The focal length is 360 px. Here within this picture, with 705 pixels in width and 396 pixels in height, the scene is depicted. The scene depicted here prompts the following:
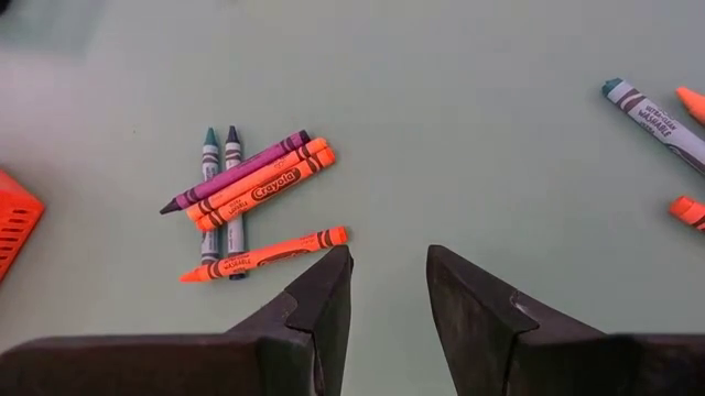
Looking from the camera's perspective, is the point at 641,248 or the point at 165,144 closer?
the point at 641,248

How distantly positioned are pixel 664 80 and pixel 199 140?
0.25m

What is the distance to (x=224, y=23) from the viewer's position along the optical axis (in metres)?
0.26

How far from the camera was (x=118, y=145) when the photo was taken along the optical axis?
251 mm

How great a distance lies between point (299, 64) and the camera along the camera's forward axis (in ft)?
0.73

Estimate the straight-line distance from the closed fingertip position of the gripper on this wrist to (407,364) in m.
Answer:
0.07

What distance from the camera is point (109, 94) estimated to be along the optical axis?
0.887ft

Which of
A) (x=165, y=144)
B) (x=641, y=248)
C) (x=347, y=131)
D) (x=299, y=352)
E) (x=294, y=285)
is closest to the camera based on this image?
(x=299, y=352)

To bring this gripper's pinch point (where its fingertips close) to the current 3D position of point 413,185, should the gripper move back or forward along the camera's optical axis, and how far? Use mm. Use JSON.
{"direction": "forward", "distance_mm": 70}

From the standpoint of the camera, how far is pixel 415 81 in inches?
7.68

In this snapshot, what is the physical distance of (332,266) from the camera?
88 millimetres

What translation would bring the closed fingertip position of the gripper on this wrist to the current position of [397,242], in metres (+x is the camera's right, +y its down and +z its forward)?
(0.010, 0.001, 0.064)

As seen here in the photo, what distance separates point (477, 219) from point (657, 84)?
0.327 ft

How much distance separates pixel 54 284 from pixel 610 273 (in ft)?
1.04

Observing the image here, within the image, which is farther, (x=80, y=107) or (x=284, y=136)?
(x=80, y=107)

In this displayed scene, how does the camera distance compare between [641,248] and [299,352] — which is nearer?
[299,352]

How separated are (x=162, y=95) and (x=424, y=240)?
0.21 metres

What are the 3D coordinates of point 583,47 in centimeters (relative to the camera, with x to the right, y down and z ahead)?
(11.1, -7.5, 17.3)

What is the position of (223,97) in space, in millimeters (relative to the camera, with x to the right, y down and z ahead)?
(-88, -69, 234)

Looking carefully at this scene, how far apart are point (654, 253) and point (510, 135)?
76mm

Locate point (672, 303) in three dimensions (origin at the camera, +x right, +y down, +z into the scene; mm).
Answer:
(122, 39, 136)

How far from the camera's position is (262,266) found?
19.1 cm

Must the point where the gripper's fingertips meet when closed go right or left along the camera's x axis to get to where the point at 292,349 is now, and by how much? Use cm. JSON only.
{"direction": "left", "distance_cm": 1.8}

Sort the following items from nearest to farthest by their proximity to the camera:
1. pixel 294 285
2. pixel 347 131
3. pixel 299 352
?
pixel 299 352 < pixel 294 285 < pixel 347 131

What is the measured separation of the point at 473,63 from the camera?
188 mm

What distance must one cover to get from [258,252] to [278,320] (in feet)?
0.41

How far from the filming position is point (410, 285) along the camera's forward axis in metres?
0.17
